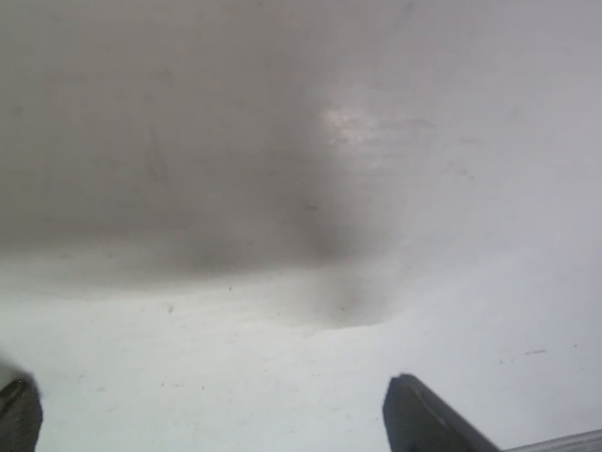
- Distance from camera to the spot at 521,356 minus distance to the spot at 195,62: what is it?
- Along the optical axis, the spot at 521,356 is offset behind the spot at 195,62 by 11.6 cm.
- Is the spot at 92,343 or is the spot at 453,13 the farther one from the camera?
- For the spot at 92,343 versus the spot at 453,13, the deeper object is the spot at 92,343.
- What's the z-distance of the spot at 131,344 from the camera?
- The spot at 131,344 is at a depth of 8.6 cm.
- The spot at 521,356 from the spot at 195,62, distance?
- Between the spot at 521,356 and the spot at 195,62, the distance is 16.2 cm.
- Quick one: depth of the spot at 388,194?
- The camera sees the spot at 388,194 at a depth of 7.9 cm.
- Depth reading at the spot at 487,185?
- The estimated depth of the spot at 487,185 from the camera is 8.7 cm.
- How distant is the spot at 453,13 from the spot at 92,343?
- The straight-line distance between the spot at 92,343 and the spot at 453,13 is 9.3 cm.
